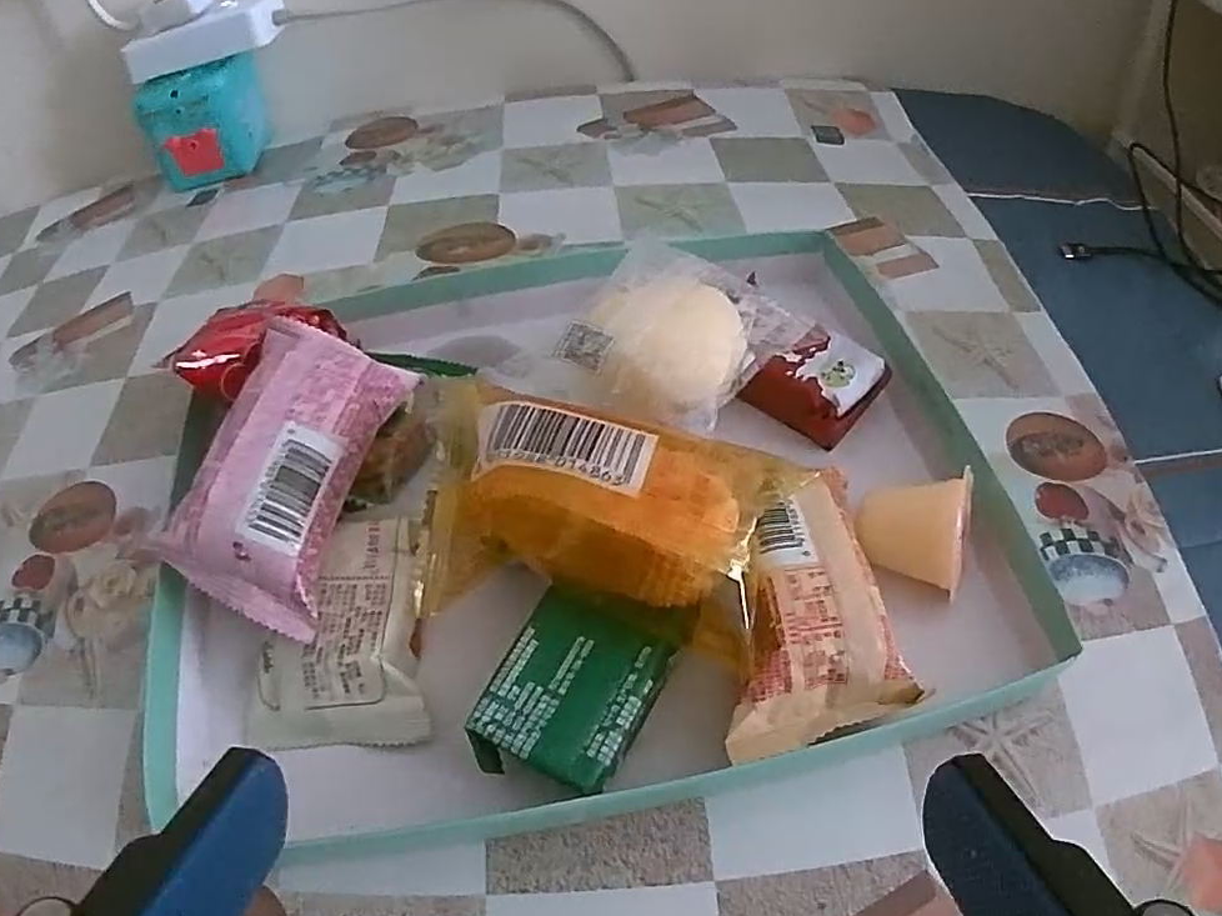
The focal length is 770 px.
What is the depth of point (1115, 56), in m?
0.460
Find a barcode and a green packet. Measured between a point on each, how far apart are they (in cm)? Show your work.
Barcode: at (532, 435), depth ≈ 20.4 cm
Green packet: at (567, 700), depth ≈ 21.0 cm
Gap across the image ≈ 7.3 cm
Depth gap = 21.0 - 20.4 = 0.6 cm
Total distance = √(gap across the image² + depth gap²) = √(7.3² + 0.6²) = 7.3 cm
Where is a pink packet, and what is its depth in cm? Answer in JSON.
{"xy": [248, 531], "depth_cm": 21.3}
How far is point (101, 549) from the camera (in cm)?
27.9
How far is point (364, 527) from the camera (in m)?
0.249
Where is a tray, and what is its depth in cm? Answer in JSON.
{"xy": [983, 650], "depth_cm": 23.6}
